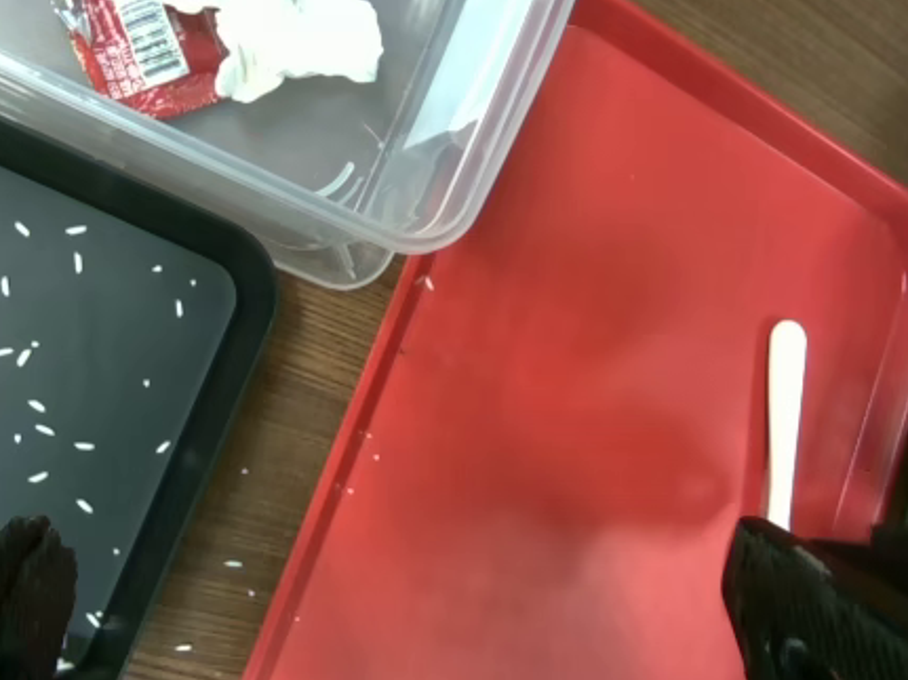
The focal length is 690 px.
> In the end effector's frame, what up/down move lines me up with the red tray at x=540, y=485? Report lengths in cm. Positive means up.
-13.6
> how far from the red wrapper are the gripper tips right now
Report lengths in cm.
21.4
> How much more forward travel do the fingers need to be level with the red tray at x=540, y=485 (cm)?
17.4
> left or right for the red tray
right
